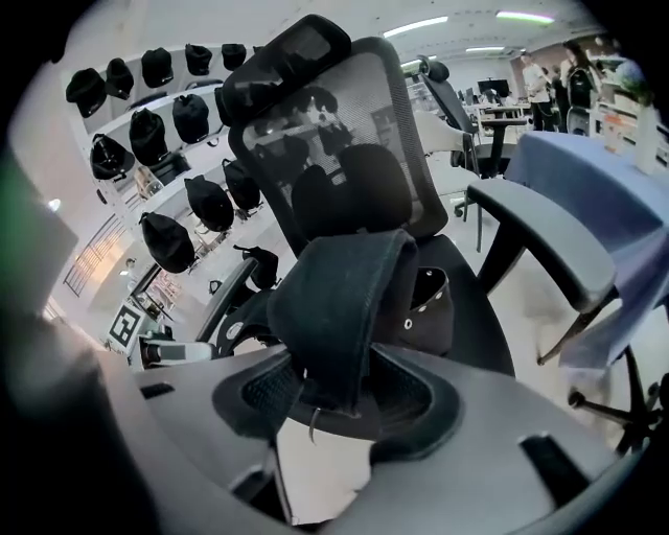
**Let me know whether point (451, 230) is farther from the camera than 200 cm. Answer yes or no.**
no

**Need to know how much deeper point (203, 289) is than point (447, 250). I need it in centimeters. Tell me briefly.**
I'd say 16.1 cm.

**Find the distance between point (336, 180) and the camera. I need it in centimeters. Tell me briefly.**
Roughly 38.0 cm from the viewpoint.

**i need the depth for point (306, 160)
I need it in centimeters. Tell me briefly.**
Point (306, 160) sits about 36.9 cm away.

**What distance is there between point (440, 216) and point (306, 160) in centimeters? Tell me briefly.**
Just about 39.2 cm.

